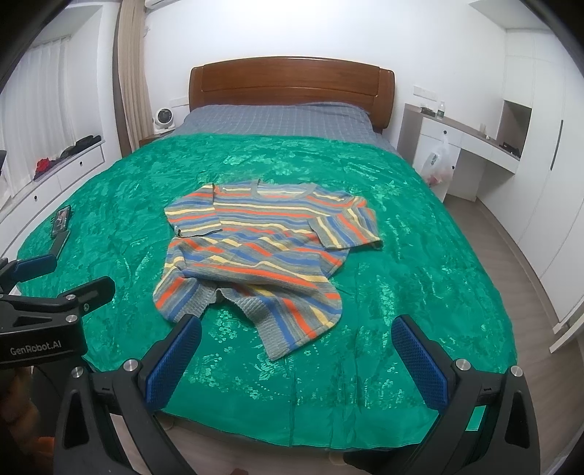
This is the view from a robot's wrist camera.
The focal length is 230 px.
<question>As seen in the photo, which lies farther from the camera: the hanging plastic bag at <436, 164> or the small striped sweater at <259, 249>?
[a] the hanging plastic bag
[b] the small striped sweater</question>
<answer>[a]</answer>
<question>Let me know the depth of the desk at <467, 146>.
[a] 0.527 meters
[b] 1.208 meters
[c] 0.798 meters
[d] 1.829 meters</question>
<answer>[b]</answer>
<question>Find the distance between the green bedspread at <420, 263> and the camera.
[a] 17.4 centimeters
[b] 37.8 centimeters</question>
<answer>[b]</answer>
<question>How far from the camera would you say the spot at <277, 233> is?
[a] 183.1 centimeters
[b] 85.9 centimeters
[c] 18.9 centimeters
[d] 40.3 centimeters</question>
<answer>[d]</answer>
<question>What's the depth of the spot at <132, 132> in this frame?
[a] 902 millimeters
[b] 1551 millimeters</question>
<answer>[b]</answer>
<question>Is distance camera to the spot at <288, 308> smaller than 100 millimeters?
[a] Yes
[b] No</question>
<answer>[b]</answer>
